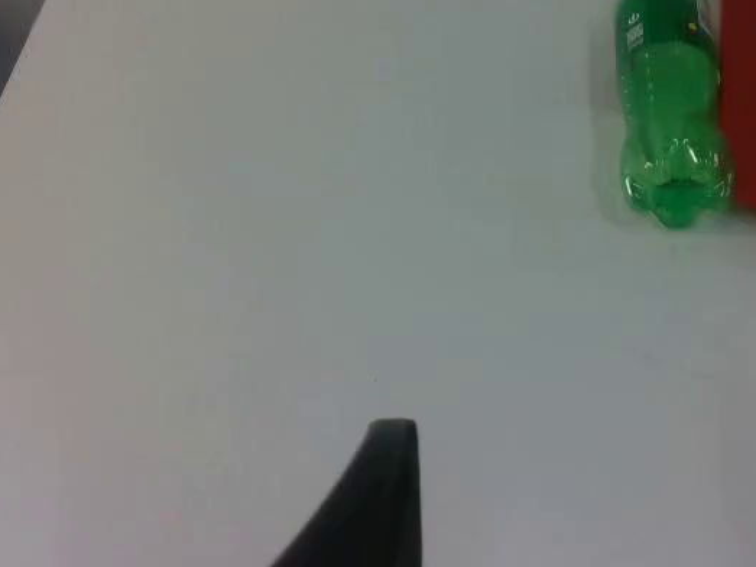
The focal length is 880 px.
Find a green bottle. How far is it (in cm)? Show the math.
Position in the image: (675, 168)
Opposite edges: (620, 83), (718, 78)
Apparent size = √((718 − 620)² + (83 − 78)²) = 98 px
Physical size ≈ 5.7 cm
Distance from the camera = focal length × physical size ÷ apparent size = 880 × 5.7 ÷ 98 = 51.2 cm
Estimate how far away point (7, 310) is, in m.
0.490
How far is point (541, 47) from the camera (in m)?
0.617
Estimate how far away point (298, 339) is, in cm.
47.0
